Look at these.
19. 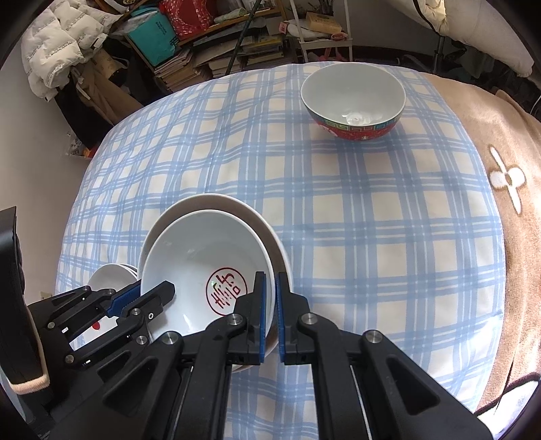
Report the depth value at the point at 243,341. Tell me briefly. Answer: Its depth is about 2.7 inches.
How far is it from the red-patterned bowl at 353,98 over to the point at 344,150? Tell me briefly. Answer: Somewhere around 2.9 inches.
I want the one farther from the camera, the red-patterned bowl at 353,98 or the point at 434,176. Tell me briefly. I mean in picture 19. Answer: The red-patterned bowl at 353,98 is the farther one.
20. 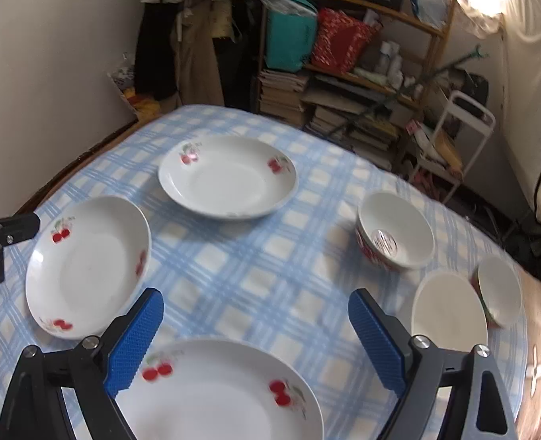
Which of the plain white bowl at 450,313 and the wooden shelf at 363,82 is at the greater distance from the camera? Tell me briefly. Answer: That's the wooden shelf.
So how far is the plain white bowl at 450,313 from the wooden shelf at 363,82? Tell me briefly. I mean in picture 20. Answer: Somewhere around 34.2 inches.
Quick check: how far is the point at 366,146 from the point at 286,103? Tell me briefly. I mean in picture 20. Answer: About 15.5 inches, straight-line.
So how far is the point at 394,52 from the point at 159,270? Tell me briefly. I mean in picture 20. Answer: 42.8 inches
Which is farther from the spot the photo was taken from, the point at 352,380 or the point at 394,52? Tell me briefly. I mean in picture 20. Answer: It would be the point at 394,52.
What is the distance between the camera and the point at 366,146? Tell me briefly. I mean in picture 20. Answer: Close to 39.1 inches.
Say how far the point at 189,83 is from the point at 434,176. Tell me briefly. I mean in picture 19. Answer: The distance is about 43.0 inches.
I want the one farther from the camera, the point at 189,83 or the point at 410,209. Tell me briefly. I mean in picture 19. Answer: The farther one is the point at 189,83.
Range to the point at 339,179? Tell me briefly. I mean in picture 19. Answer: 7.7 inches from the camera.
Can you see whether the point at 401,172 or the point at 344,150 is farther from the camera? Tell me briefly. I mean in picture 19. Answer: Farther: the point at 344,150
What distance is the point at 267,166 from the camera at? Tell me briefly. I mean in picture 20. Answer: 14.6 inches, roughly.
